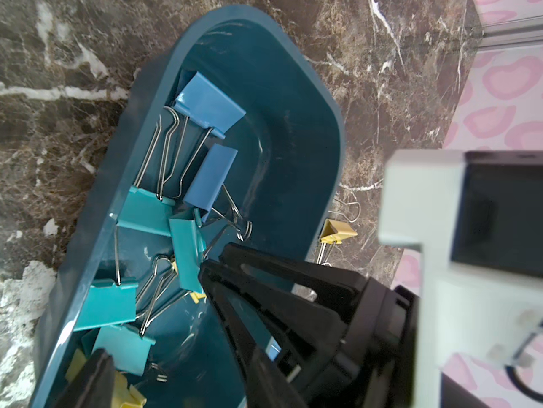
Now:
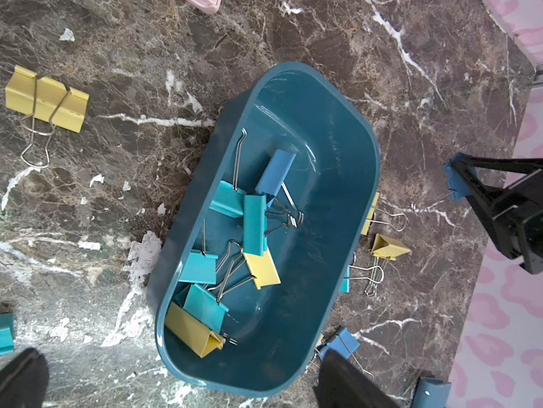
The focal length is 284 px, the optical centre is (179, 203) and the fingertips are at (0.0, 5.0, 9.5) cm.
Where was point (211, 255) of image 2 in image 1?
[129, 283]
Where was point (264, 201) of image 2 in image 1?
[197, 220]
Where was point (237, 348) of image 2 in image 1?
[164, 385]
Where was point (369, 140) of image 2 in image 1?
[334, 121]
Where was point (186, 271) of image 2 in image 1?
[84, 316]
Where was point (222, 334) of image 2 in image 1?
[148, 374]
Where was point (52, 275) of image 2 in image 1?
out of view
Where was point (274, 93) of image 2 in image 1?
[214, 54]
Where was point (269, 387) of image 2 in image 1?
out of view
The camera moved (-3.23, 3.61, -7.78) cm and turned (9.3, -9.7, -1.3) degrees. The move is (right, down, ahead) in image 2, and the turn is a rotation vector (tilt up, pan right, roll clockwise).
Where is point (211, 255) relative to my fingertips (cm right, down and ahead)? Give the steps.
Same point in image 1: (129, 283)
Lens distortion: small
Without the rotation = (129, 283) rotated by (-9.3, 9.7, 1.3) degrees = (174, 333)
Disparity in y = 333 - 255 = 78 px
Pixels from centre = 333 - 203 = 130 px
Depth = (focal length × move down - pixels from centre × move ahead) / disparity = (284 × 3.61 - 130 × (-7.78)) / 78 = (1025.24 - (-1011.4)) / 78 = 2036.64 / 78 = 26.1 cm
Right of the camera ≈ 3.0 cm
Down from the camera ≈ 4.5 cm
Offset = (right, down, depth) - fingertips = (3.0, 4.5, 26.1) - (0.0, 5.0, 9.5) = (3.0, -0.5, 16.6) cm
Between the fingers? no
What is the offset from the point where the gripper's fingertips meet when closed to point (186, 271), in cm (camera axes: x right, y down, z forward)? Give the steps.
Same point in image 1: (84, 316)
Lens distortion: small
Without the rotation = (84, 316) rotated by (-9.3, 9.7, 1.3) degrees = (127, 365)
Disparity in y = 365 - 271 = 94 px
Pixels from centre = 365 - 203 = 162 px
Depth = (focal length × move down - pixels from centre × move ahead) / disparity = (284 × 3.61 - 162 × (-7.78)) / 94 = (1025.24 - (-1260.36)) / 94 = 2285.6 / 94 = 24.3 cm
Right of the camera ≈ 0.6 cm
Down from the camera ≈ 5.5 cm
Offset = (right, down, depth) - fingertips = (0.6, 5.5, 24.3) - (0.0, 5.0, 9.5) = (0.6, 0.5, 14.8) cm
Between the fingers? no
